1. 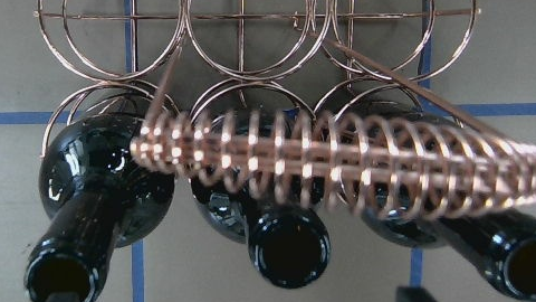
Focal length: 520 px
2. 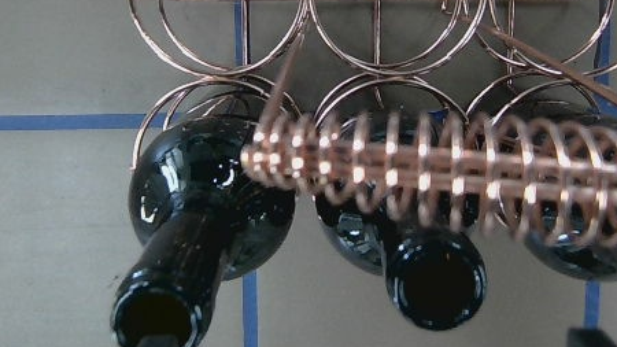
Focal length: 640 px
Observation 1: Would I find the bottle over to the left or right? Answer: left
